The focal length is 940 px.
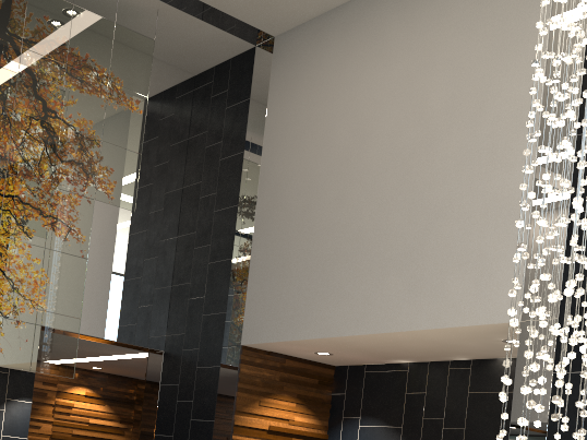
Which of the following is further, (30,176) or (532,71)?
(30,176)

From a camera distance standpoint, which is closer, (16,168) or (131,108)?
(16,168)

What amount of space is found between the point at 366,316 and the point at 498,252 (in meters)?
1.34

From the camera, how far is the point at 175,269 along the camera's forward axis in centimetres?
1058

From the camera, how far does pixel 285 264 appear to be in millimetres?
9162

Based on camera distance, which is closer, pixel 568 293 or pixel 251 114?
pixel 568 293

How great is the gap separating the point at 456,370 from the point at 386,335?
1218 mm

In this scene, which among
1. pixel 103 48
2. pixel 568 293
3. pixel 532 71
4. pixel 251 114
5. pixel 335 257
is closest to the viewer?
pixel 568 293

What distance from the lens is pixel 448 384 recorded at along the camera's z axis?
8.95m

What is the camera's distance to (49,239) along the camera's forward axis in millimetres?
8609

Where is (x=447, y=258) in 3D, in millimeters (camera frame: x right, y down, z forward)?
(1203, 315, 7689)

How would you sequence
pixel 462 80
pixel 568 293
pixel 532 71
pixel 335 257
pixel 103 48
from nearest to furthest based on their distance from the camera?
pixel 568 293 < pixel 532 71 < pixel 462 80 < pixel 335 257 < pixel 103 48

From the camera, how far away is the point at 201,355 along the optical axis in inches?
386

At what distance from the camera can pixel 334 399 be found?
10010mm

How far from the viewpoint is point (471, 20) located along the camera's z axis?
8.23 m

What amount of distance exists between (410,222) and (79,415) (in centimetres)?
657

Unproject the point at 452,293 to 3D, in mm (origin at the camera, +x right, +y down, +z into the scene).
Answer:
(1229, 576, 7555)

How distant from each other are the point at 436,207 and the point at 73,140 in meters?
3.40

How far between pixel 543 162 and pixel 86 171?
4080mm

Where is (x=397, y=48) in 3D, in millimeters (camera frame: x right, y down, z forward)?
(866, -1406, 8791)

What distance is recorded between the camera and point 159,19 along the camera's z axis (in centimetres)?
1004

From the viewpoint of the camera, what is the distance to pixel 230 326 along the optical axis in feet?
31.3

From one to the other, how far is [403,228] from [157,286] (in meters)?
3.36
